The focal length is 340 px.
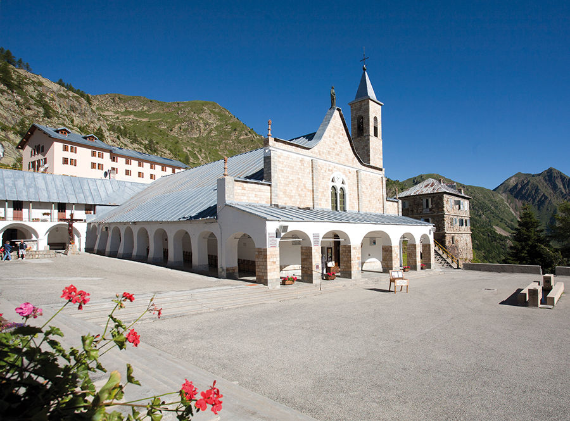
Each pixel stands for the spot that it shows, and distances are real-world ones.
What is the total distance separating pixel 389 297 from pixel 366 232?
5971mm

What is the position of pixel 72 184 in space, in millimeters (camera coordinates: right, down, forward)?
(-23708, -2897, 37531)

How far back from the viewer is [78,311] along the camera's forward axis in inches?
387

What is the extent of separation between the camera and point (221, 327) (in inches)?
374

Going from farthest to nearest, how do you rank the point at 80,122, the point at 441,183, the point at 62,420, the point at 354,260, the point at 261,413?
the point at 80,122 → the point at 441,183 → the point at 354,260 → the point at 261,413 → the point at 62,420

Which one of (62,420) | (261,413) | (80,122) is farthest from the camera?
(80,122)

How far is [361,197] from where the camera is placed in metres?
25.3

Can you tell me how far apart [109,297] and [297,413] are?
9.11 meters

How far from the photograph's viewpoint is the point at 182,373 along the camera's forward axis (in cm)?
578

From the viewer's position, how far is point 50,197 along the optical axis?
1353 inches

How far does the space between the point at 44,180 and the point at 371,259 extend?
34.3m

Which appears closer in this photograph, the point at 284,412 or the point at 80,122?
the point at 284,412

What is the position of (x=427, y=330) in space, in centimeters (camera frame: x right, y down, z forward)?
(406, 342, 956)

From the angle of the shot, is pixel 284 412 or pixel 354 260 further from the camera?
pixel 354 260

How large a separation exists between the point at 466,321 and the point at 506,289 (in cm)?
980

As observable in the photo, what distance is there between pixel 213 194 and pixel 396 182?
2144 inches

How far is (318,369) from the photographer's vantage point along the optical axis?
661cm

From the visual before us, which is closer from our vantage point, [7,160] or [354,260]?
[354,260]

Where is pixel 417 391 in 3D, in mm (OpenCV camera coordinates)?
(2259, 3084, 5727)

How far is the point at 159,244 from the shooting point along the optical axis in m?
24.3

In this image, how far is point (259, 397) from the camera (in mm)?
5195

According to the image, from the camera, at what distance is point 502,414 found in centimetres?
503

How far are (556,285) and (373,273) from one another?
9.84 meters
